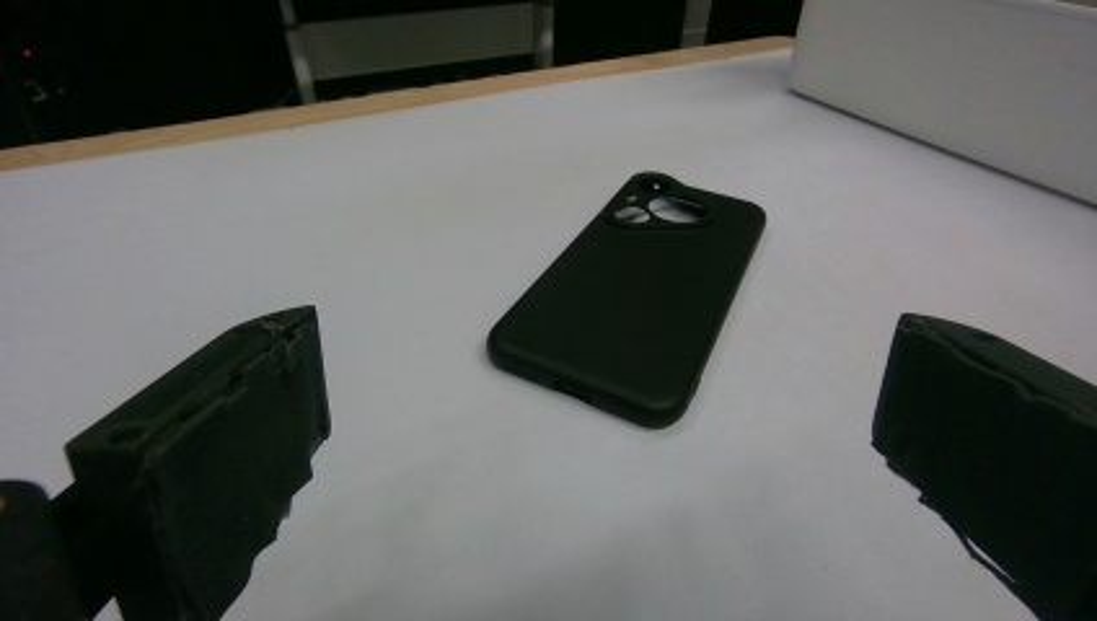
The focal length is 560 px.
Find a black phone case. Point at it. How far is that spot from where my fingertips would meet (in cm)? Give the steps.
Where the fingertips would meet: pixel (599, 343), depth ≈ 11.2 cm
Black phone case: pixel (606, 332), depth ≈ 21.1 cm
Forward = object depth - fingertip depth = 21.1 - 11.2 = 9.9 cm
Right of the fingertips ≈ 1.2 cm
Down from the fingertips ≈ 0.2 cm
Straight-line distance = √(forward² + right² + down²) = √(9.9² + 1.2² + 0.2²) = 10.0 cm
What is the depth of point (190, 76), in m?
1.45
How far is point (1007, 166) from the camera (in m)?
0.34
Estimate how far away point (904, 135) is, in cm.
39.4
